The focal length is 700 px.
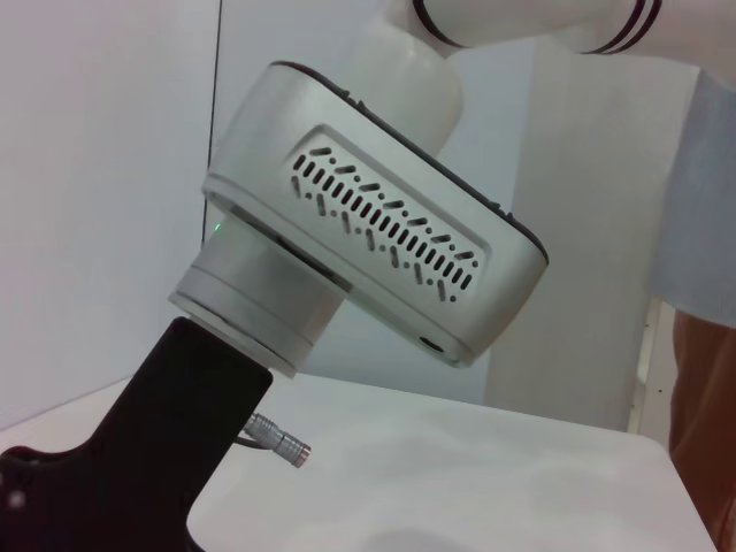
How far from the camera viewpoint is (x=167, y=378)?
0.890 ft

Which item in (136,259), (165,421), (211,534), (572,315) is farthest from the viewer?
(572,315)

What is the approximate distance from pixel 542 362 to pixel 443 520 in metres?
1.228

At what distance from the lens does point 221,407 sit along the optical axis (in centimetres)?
27.5

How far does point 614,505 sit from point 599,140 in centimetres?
129.1

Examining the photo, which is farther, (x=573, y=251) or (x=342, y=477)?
(x=573, y=251)

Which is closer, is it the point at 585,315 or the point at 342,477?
the point at 342,477

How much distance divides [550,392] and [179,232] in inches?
45.47

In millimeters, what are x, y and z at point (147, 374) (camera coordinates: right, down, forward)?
(-82, 37, 270)

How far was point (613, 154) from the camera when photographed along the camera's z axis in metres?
1.731

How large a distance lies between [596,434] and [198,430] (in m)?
0.627

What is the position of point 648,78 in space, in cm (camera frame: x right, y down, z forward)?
(69.3, -48.5, 170.6)

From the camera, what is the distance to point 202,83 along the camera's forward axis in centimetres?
84.9

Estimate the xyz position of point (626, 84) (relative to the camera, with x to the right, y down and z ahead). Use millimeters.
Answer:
(642, -472, 1710)

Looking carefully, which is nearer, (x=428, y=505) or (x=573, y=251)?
(x=428, y=505)

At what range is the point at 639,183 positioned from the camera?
5.698ft

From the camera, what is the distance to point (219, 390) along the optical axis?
0.899ft

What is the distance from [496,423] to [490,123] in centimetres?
35.8

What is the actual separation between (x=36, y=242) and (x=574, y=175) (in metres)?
1.405

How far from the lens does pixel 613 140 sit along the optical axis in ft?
5.668

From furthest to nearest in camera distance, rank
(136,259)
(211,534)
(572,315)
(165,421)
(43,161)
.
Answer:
1. (572,315)
2. (136,259)
3. (43,161)
4. (211,534)
5. (165,421)

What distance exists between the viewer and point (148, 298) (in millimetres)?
805

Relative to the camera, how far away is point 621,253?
1.745 metres
